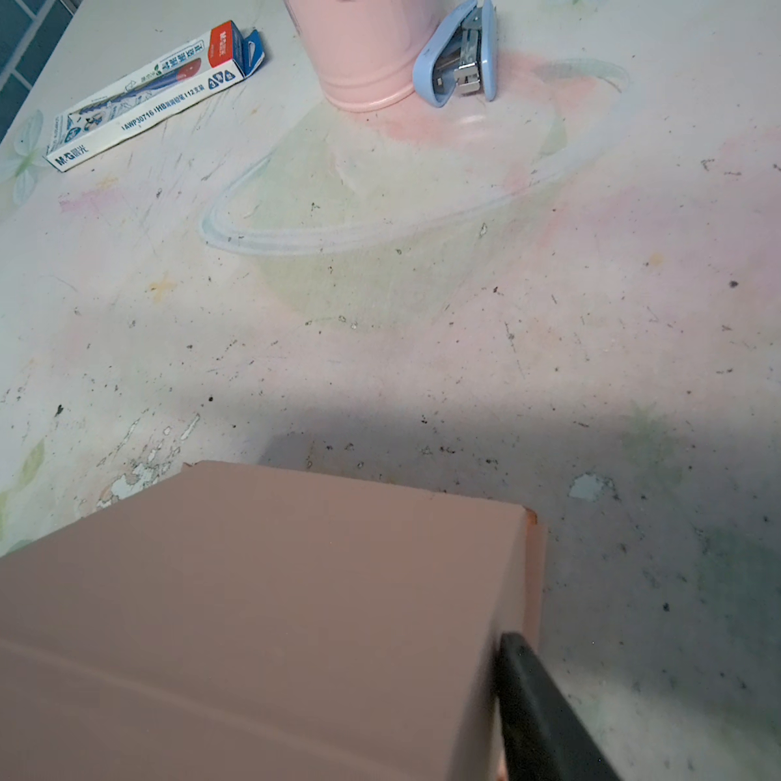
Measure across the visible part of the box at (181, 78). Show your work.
True span ≈ 20.2 cm
Opposite edges: (47, 151), (259, 37)
Span in the image = √((259 - 47)² + (151 - 37)²) = 241 px
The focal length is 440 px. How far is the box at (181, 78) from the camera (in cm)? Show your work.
Distance = focal length × true span / span in the image = 440 × 20.2 / 241 = 36.9 cm
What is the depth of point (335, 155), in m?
0.293
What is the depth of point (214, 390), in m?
0.260
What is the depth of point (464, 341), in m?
0.223
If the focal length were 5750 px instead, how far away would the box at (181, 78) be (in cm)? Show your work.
Distance = focal length × true span / span in the image = 5750 × 20.2 / 241 = 482.0 cm
